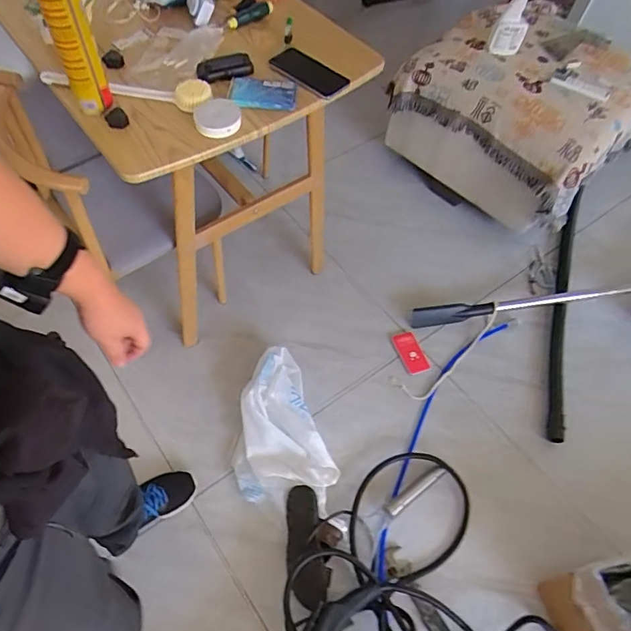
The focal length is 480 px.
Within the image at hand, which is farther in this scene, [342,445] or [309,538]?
[342,445]

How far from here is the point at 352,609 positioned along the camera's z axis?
39.44 inches

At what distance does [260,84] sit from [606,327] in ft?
4.130

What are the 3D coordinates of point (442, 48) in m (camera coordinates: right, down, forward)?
(0.417, -0.898, 1.690)

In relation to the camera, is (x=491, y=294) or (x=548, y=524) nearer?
(x=548, y=524)

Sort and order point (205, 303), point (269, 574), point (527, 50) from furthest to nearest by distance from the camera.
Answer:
point (527, 50)
point (205, 303)
point (269, 574)

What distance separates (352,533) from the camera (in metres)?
1.148

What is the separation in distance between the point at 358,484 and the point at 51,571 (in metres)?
0.832

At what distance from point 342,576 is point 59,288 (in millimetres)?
940

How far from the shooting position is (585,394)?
58.33 inches

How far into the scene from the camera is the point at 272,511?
1166mm

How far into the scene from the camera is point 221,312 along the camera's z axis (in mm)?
1481

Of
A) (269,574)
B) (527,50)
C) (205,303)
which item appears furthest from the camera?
(527,50)

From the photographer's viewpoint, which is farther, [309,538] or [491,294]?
[491,294]

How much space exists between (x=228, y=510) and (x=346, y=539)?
296mm

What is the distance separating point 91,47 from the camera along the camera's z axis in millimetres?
786

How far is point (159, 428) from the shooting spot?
1.275 metres

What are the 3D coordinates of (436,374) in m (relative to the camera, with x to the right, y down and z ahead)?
(0.338, 0.170, 1.415)

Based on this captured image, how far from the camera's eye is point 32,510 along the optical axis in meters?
0.409

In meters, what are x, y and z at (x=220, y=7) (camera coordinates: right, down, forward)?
(-0.213, -0.677, 1.053)

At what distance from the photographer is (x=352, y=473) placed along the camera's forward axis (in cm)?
124.0

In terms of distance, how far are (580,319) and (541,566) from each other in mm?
727

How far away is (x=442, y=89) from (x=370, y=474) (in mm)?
1170
